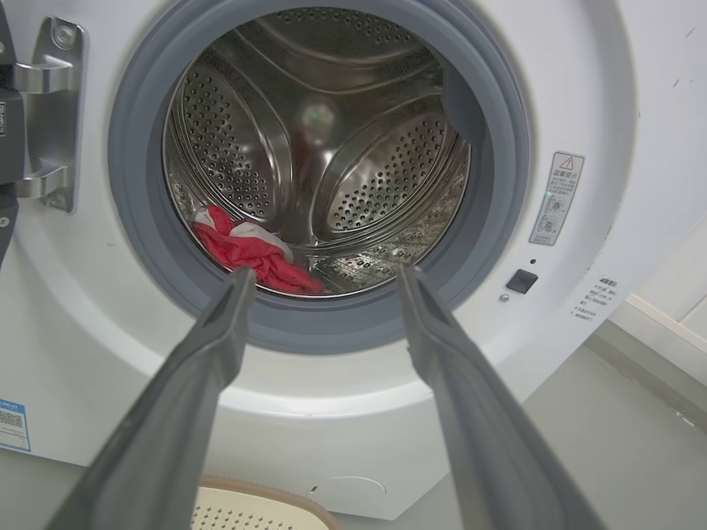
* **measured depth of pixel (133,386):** 38 cm.
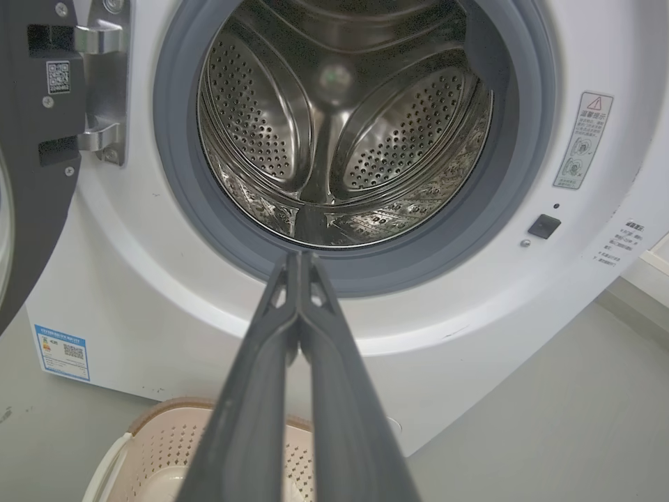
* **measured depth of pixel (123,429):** 50 cm.
